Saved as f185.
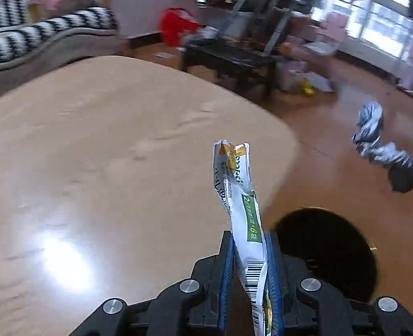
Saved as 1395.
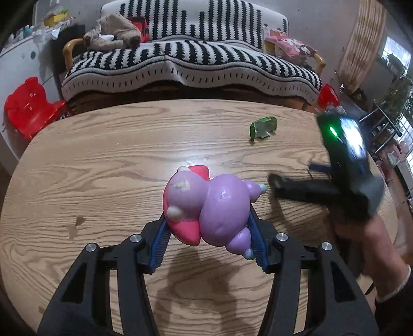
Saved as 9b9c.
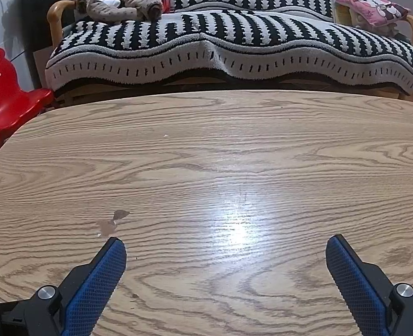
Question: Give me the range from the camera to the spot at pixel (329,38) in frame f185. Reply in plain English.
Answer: Somewhere near 1461 mm.

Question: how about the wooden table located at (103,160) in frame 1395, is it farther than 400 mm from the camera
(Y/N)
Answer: N

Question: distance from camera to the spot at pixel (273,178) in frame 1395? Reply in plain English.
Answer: The spot at pixel (273,178) in frame 1395 sits about 238 mm away.

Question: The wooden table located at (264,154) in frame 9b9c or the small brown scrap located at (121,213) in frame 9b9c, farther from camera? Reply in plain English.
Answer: The wooden table is more distant.

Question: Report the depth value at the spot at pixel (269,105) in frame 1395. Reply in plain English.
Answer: Approximately 401 mm.

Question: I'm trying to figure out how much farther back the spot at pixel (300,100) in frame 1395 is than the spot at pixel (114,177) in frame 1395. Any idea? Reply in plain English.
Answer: 648 mm farther.

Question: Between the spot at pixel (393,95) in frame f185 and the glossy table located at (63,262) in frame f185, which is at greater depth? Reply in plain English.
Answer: The more distant is the spot at pixel (393,95) in frame f185.

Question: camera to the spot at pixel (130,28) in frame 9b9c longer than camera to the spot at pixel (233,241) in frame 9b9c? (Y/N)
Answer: Y

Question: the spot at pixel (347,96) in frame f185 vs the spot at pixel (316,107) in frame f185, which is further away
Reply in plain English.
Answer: Looks like the spot at pixel (347,96) in frame f185.

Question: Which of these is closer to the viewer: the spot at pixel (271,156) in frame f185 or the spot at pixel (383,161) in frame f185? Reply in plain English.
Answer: Looks like the spot at pixel (383,161) in frame f185.

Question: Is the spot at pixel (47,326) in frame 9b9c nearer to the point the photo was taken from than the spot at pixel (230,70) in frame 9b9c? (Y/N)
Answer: Y

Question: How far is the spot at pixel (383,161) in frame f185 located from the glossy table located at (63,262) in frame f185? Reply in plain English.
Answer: Estimated: 278 mm.

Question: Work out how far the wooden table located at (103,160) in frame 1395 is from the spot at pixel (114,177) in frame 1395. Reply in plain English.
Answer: roughly 46 mm

